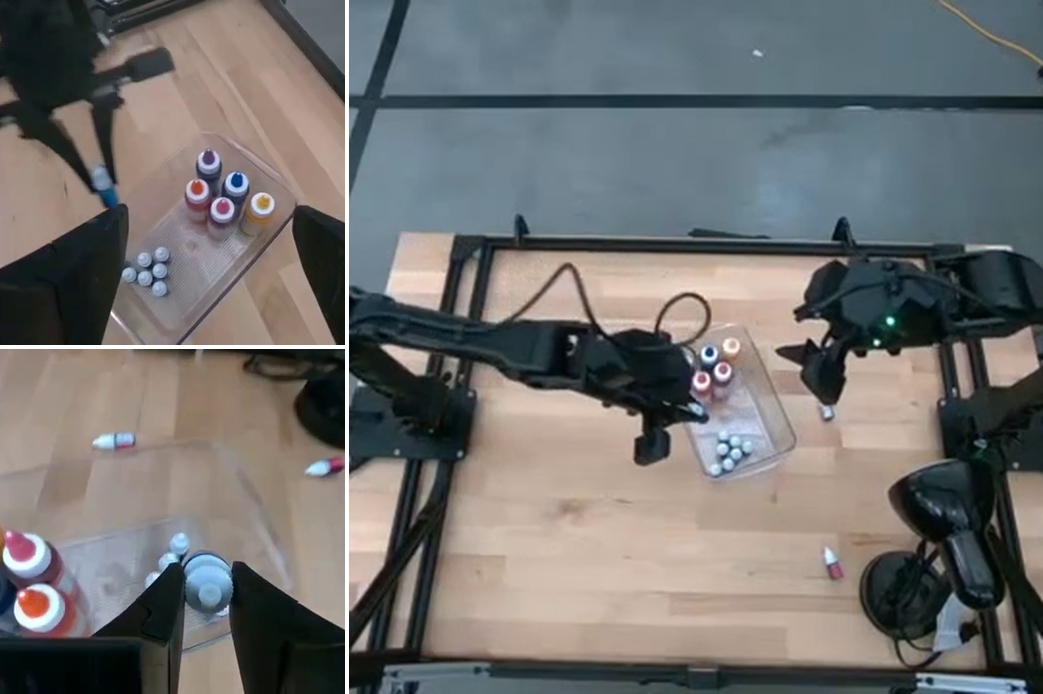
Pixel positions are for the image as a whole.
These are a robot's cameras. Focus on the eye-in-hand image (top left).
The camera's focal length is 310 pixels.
Relative to the camera, the tiny blue bottle seen at (x=106, y=193) sits at a depth of 279 millimetres.
Aligning the TCP with the tiny blue bottle seen at (x=106, y=193) requires a shift to the left.
